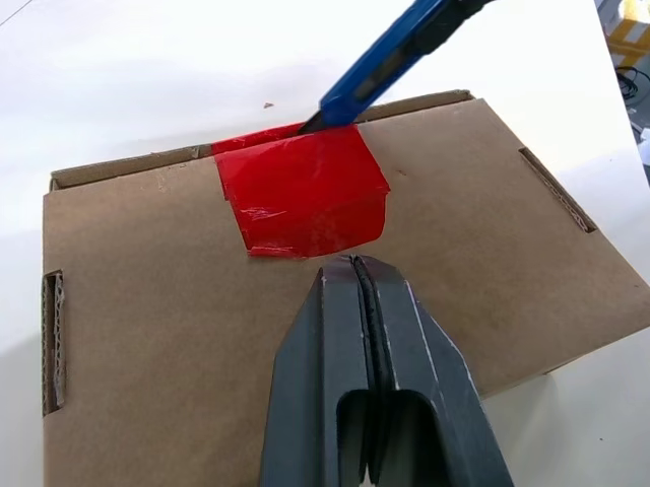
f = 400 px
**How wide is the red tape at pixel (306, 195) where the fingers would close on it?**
Roughly 1.9 inches

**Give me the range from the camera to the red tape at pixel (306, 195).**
Roughly 4.8 inches

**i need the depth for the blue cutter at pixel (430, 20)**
Roughly 4.1 inches

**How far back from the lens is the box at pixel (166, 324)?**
Roughly 3.8 inches

